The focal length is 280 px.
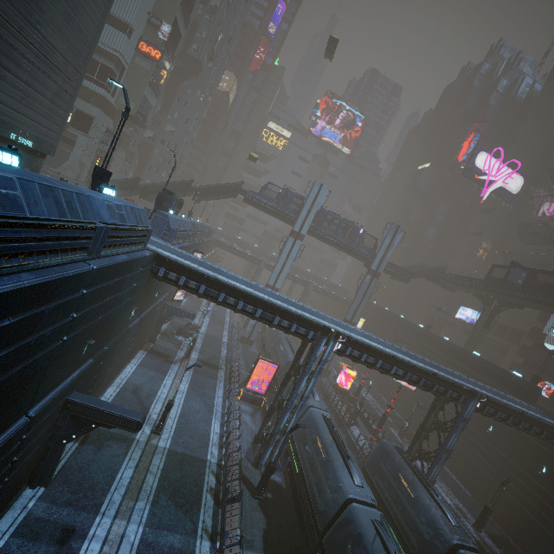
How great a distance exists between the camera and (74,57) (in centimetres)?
1922

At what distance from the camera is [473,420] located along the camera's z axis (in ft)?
112

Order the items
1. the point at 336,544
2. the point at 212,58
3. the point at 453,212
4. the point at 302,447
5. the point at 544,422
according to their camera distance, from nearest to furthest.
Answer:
the point at 336,544 → the point at 302,447 → the point at 544,422 → the point at 212,58 → the point at 453,212

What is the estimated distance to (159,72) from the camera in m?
43.2

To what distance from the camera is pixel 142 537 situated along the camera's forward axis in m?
13.3

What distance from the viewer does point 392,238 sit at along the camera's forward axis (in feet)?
144

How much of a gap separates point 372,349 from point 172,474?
15338 mm

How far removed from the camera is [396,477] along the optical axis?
2073 centimetres

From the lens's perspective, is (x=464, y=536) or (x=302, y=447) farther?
(x=464, y=536)

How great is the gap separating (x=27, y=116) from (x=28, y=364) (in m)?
18.3

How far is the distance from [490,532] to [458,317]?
42.0 m

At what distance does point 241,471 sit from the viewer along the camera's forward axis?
64.6ft

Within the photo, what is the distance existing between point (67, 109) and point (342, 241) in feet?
116

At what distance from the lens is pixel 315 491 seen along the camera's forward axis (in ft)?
57.4

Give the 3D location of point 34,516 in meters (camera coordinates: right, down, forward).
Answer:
(-10.72, 10.57, 12.23)

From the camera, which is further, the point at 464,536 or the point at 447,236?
the point at 447,236

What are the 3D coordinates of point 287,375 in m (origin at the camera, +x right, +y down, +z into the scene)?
(0.88, 7.95, 22.42)

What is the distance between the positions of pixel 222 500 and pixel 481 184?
70.4 meters

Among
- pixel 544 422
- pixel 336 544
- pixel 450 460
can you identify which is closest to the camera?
pixel 336 544

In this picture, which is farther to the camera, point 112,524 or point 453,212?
point 453,212

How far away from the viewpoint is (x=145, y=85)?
133 ft

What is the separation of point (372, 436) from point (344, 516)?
19.2m

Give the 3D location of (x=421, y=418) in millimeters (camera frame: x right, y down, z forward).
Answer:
(21379, 20869, 40844)
